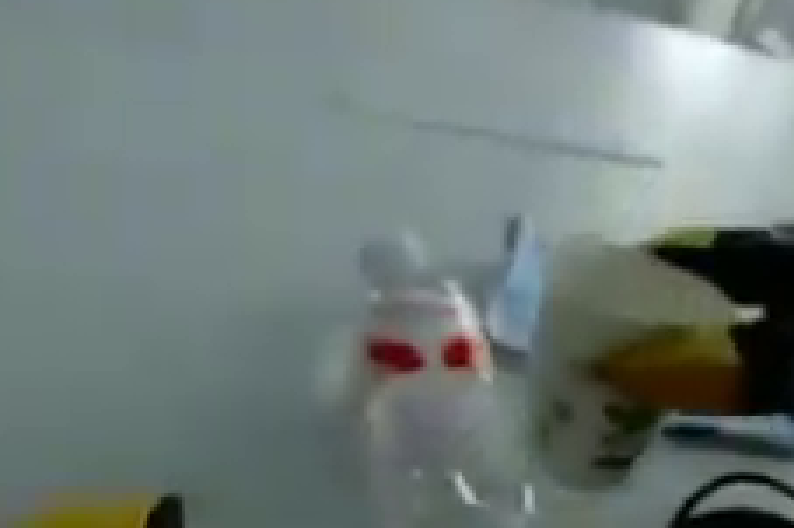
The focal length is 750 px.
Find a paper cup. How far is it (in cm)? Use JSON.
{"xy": [610, 295], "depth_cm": 25.8}
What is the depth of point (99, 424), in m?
0.246
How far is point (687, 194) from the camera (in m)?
0.621
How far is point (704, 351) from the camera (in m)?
0.234
